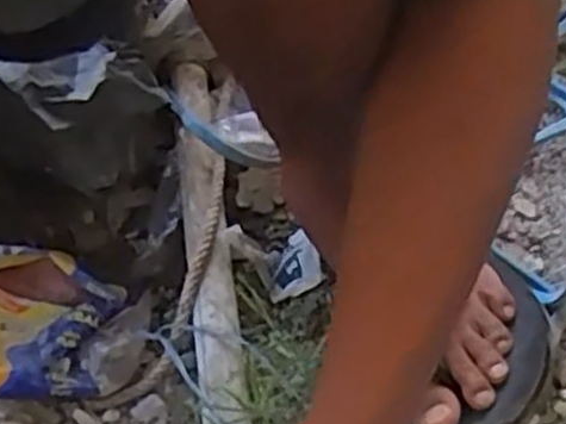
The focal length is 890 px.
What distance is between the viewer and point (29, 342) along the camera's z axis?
0.664 metres

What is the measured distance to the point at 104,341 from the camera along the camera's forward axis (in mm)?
656

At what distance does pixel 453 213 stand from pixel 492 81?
0.191 feet

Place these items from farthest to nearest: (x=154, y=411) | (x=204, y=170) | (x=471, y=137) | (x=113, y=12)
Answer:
(x=204, y=170) > (x=154, y=411) > (x=113, y=12) > (x=471, y=137)

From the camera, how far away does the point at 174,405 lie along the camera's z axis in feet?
2.104

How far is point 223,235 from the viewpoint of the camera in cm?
67.9

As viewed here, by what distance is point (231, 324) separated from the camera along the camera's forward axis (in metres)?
0.626

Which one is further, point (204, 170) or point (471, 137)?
point (204, 170)

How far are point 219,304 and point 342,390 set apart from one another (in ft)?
0.818

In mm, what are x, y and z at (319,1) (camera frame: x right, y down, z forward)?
(14, -79, 342)

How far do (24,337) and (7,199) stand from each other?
0.519 ft

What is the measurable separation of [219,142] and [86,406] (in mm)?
222

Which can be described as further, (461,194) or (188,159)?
(188,159)

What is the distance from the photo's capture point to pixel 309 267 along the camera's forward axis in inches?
26.12

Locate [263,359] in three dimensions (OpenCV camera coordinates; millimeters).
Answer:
(-14, 105, 637)

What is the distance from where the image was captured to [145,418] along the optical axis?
2.133 ft

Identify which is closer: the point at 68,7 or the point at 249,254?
the point at 68,7

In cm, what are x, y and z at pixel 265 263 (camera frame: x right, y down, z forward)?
(-1.4, 4.0, 69.5)

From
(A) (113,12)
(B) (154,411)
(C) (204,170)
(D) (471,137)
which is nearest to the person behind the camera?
(D) (471,137)

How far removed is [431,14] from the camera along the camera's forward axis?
0.369 m

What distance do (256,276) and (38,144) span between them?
0.190m

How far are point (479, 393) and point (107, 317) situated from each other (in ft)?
0.939

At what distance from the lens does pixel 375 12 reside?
1.229 ft
